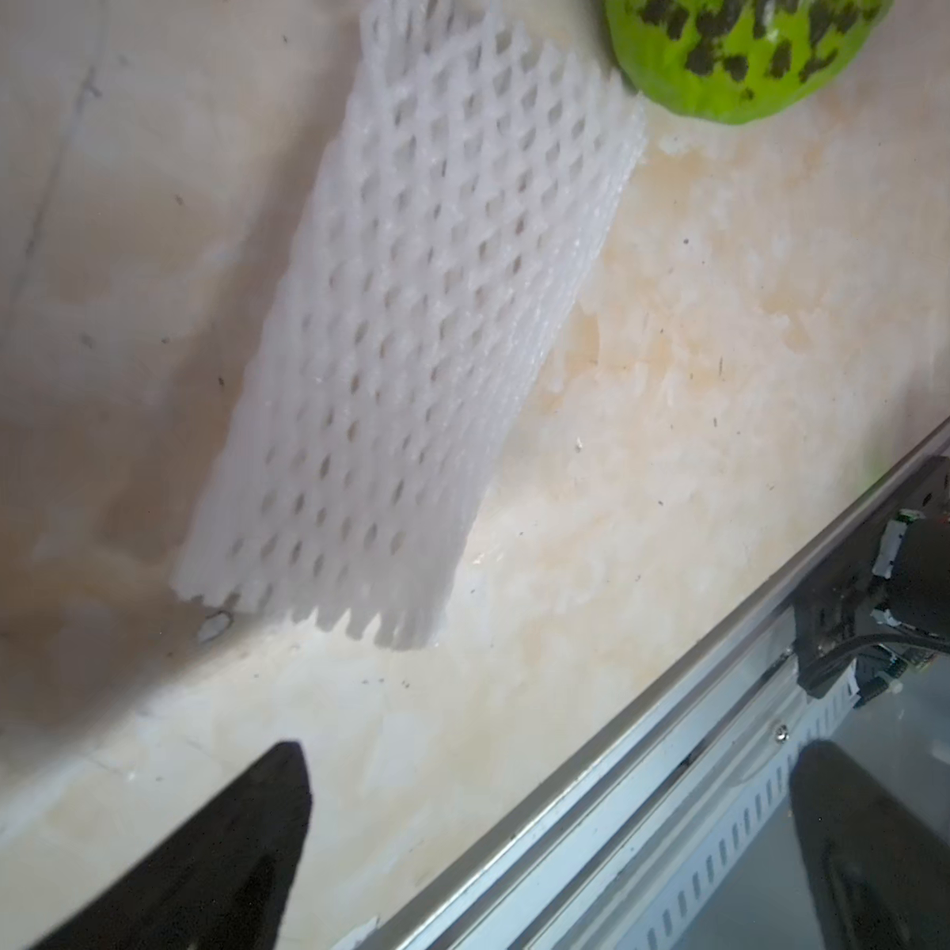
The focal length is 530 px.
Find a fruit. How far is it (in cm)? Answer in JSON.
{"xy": [723, 61], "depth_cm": 13.2}
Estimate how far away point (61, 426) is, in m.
0.100
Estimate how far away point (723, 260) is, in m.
0.210
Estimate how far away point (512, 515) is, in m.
0.167
